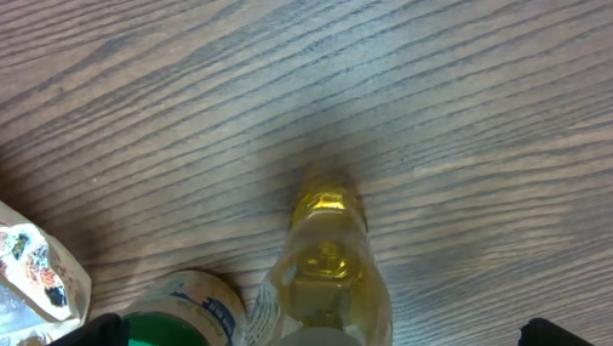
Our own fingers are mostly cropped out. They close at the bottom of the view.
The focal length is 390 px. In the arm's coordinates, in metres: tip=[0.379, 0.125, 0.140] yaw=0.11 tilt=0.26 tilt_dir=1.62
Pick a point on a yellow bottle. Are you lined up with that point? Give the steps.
Yellow bottle: at (325, 291)
Where the gripper would land: (332, 336)
Offset right in the picture ≈ -0.001 m
Offset up in the picture ≈ 0.005 m
Picture right, in the arm's axes = (cos(yaw), sin(yaw)) = (cos(0.11), sin(0.11)) = (0.994, 0.110)
Picture up, in the arm's axes = (-sin(yaw), cos(yaw)) = (-0.110, 0.994)
Move = offset right * picture right + offset up * picture up = -0.001 * (0.994, 0.110) + 0.005 * (-0.110, 0.994) = (-0.002, 0.005) m
Target = tip + move = (0.379, 0.125) + (-0.002, 0.005) = (0.377, 0.130) m
Distance to move = sqrt((-0.002)^2 + 0.005^2) = 0.005 m
Lined up (within 0.02 m)? 0.005 < 0.02, so yes
